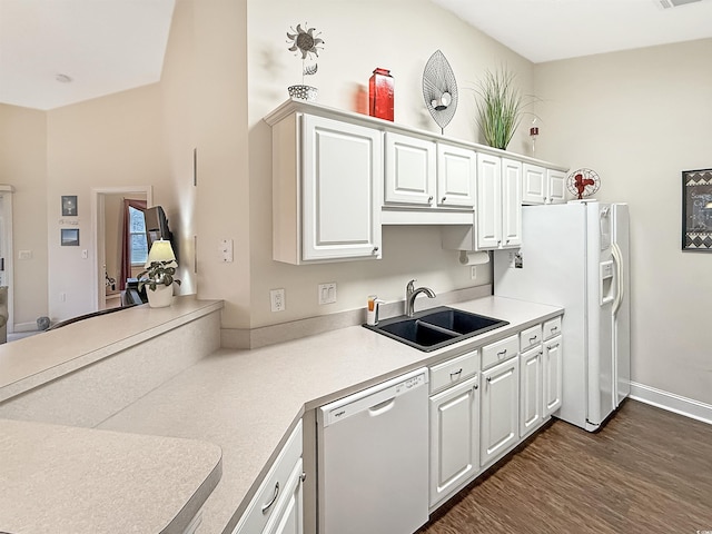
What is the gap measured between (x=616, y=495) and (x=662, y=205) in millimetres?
2316

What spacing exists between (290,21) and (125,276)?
6.95 meters

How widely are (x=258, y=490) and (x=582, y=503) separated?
1.96 metres

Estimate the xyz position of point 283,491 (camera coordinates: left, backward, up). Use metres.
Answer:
(0.22, -1.12, -0.68)

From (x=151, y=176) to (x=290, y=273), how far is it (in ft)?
12.0

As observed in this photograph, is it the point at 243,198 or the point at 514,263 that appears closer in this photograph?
the point at 243,198

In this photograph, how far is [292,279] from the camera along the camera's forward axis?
6.70 feet

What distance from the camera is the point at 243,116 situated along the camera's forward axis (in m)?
1.85

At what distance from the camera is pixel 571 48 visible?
3.29 meters

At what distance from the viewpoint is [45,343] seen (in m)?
1.23

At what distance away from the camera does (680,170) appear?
2.96m

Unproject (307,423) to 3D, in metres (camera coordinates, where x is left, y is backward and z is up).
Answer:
(0.18, -1.37, -0.59)

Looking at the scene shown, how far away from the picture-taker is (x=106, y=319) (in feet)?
5.17

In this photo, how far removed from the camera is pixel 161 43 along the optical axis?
3562 millimetres

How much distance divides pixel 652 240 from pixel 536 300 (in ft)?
3.93

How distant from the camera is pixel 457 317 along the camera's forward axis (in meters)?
2.62

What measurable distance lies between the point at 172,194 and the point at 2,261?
358 centimetres

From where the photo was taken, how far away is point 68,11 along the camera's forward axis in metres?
2.89

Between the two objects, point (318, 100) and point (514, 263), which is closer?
point (318, 100)

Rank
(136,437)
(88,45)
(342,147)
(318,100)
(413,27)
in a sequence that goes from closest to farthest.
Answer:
(136,437), (342,147), (318,100), (413,27), (88,45)

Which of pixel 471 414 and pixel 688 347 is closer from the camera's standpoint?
pixel 471 414

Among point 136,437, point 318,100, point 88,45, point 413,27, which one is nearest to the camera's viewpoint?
point 136,437

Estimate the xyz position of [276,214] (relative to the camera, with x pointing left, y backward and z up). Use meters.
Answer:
(0.41, -1.88, 0.27)
